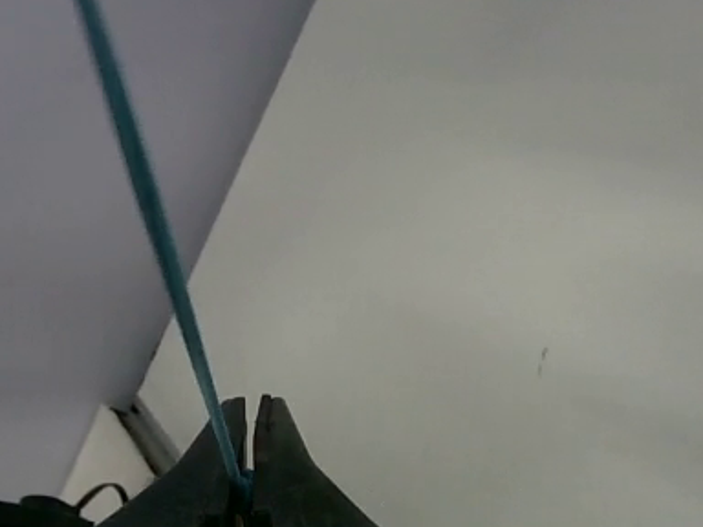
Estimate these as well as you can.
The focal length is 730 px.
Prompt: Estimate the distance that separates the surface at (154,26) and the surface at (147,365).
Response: 13.2 inches

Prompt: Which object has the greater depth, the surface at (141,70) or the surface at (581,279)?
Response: the surface at (141,70)

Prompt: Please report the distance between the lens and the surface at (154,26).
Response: 27.6 inches

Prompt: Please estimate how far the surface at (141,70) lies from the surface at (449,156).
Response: 15.1 inches

